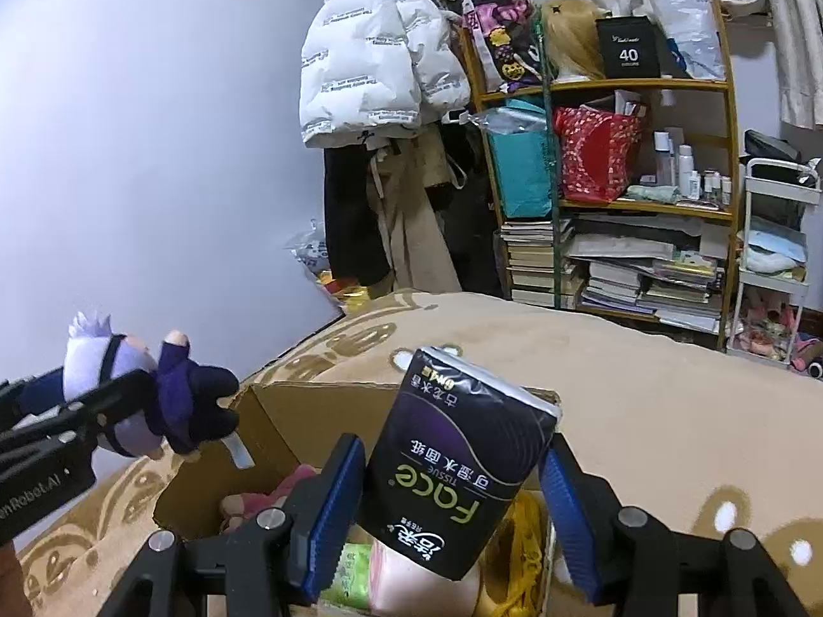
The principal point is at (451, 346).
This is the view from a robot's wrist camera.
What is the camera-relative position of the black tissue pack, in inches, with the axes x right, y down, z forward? (0.1, 1.3, 4.2)
